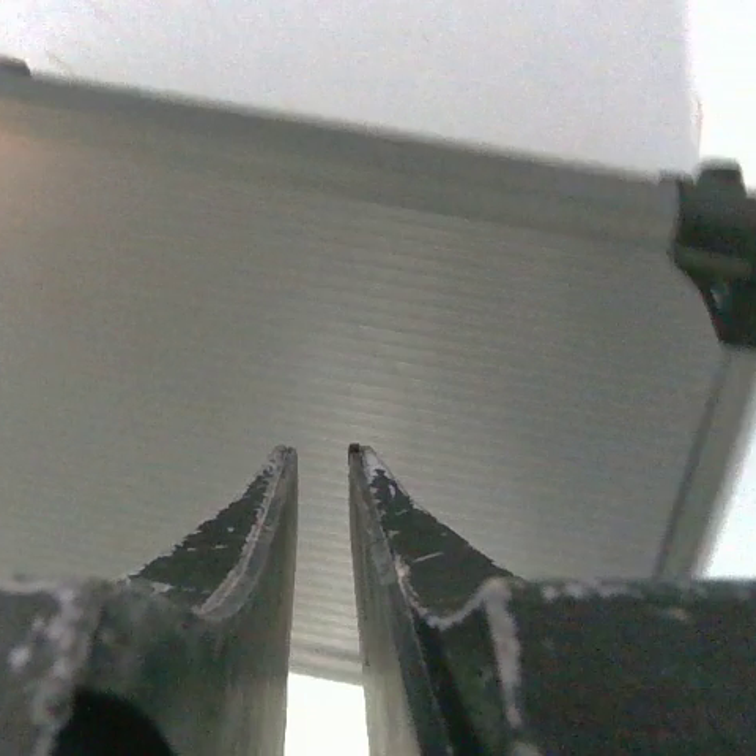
Question: find the forward offset of the case from the fingertips along the gripper's axis
Reply in plain English.
Answer: The approach depth from the fingertips to the case is about 8.9 cm.

Question: Does the direction the gripper faces take it within 3 cm of the case?
Answer: no

